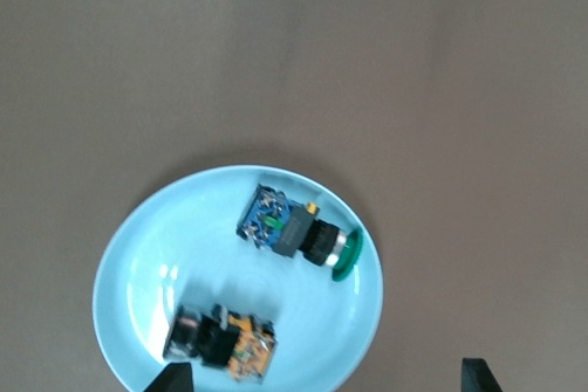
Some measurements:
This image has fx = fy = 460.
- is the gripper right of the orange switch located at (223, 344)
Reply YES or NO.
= YES
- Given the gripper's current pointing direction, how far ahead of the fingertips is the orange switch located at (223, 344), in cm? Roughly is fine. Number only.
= 12
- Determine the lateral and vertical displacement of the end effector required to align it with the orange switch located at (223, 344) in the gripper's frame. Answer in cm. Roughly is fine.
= left by 8 and down by 4
